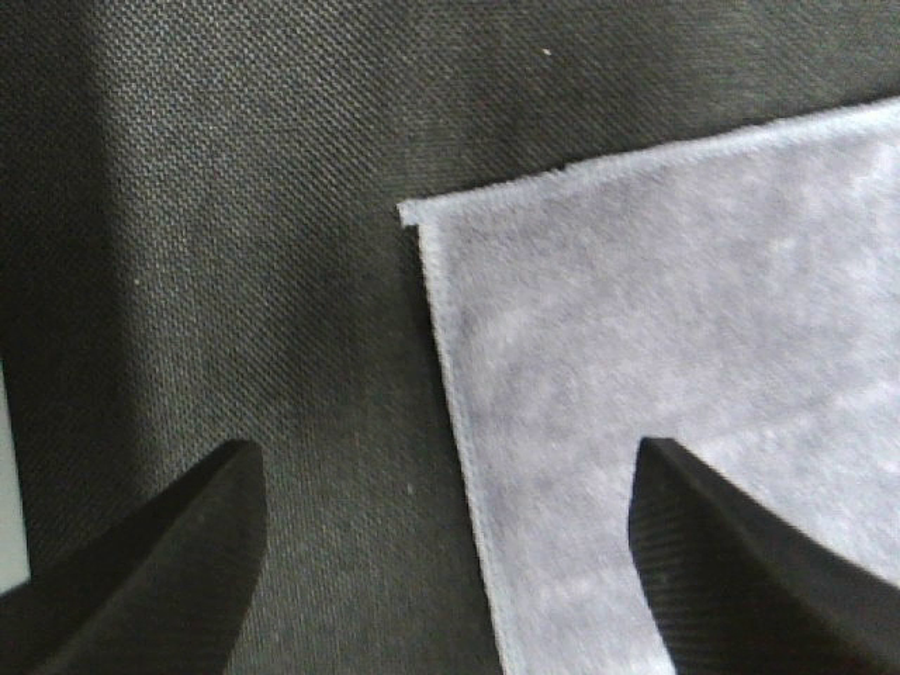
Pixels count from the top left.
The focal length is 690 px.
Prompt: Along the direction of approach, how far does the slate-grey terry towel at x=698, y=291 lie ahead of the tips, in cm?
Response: About 6.8 cm along the axis.

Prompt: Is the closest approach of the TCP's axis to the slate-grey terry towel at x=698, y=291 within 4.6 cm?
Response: No.

